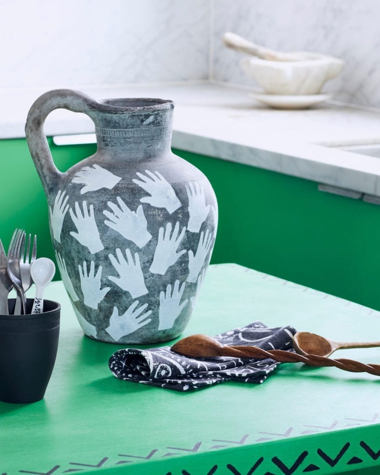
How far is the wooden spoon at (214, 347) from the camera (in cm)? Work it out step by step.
Edge pixels: (171, 350), (240, 350)
Real size parallel to the image plane ≈ 9.0 cm
Size in the image = 240 - 171 = 69 px
Focal length ≈ 1530 px
Depth = focal length * real size / size in the image = 1530 * 9.0 / 69 = 199.6 cm
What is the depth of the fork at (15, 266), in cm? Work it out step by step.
Edge pixels: (16, 229), (16, 314)
Real size parallel to the image plane ≈ 10.8 cm
Size in the image = 314 - 229 = 85 px
Depth = focal length * real size / size in the image = 1530 * 10.8 / 85 = 194.4 cm
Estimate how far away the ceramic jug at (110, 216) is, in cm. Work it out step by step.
Edge pixels: (79, 92), (142, 344)
Real size parallel to the image plane ≈ 34.4 cm
Size in the image = sqrt((142 - 79)^2 + (344 - 92)^2) = 260 px
Depth = focal length * real size / size in the image = 1530 * 34.4 / 260 = 202.4 cm
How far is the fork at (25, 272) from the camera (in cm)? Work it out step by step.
Edge pixels: (29, 234), (23, 314)
Real size parallel to the image plane ≈ 10.1 cm
Size in the image = sqrt((29 - 23)^2 + (314 - 234)^2) = 80 px
Depth = focal length * real size / size in the image = 1530 * 10.1 / 80 = 193.2 cm
